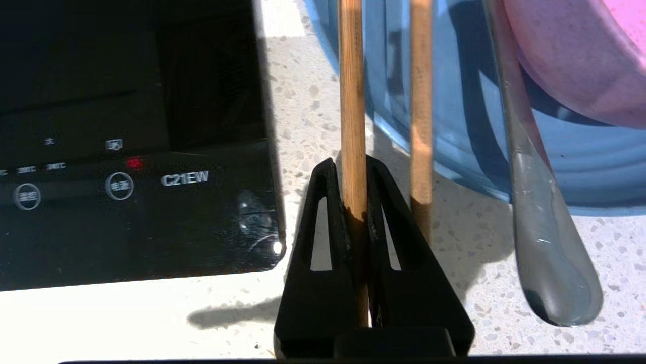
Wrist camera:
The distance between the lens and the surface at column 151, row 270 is 15.3 cm.
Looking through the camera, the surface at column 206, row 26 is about 14.9 cm away.
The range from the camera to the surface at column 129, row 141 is 15.3 cm.
